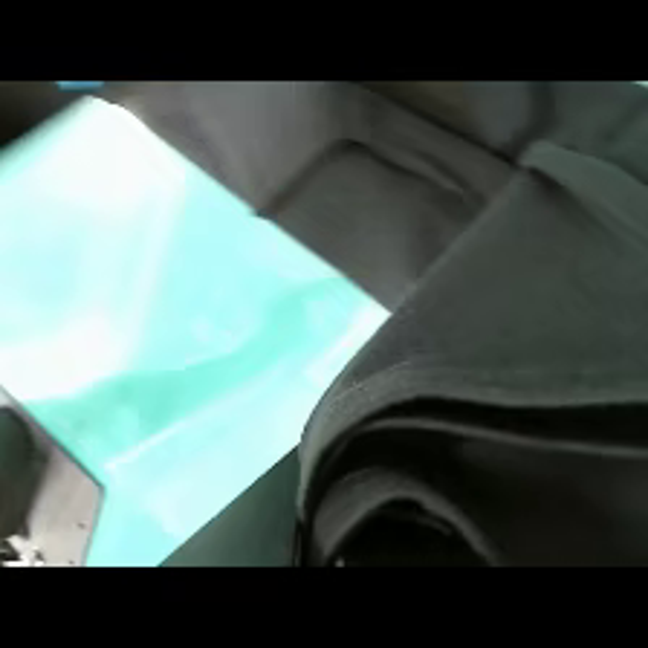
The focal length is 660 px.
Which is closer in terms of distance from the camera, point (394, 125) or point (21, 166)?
point (394, 125)

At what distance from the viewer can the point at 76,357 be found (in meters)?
0.626

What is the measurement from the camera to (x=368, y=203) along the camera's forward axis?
411 mm

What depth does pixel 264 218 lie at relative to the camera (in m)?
0.461

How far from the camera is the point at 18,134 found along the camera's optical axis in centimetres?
60.9

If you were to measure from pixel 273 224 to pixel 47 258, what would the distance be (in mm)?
268

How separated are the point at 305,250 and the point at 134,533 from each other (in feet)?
1.115

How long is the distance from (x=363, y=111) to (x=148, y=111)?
0.186 meters

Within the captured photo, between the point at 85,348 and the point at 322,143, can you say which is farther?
the point at 85,348

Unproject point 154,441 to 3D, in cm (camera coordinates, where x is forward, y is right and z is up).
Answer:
(58.4, -11.2, -7.1)

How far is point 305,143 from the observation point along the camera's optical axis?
1.400 feet

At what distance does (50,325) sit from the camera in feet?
2.098

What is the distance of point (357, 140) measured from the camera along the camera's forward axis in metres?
0.406

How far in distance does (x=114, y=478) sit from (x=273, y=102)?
1.235 feet

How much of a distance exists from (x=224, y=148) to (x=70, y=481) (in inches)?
15.19

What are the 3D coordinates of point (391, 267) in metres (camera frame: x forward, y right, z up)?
(0.410, 0.068, 0.057)

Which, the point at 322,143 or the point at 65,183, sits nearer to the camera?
the point at 322,143

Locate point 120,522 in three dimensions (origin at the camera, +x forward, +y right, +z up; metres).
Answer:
(0.640, -0.156, -0.156)

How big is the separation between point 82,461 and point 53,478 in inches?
2.43

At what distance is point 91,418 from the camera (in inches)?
24.91

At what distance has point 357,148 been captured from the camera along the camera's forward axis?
408 millimetres
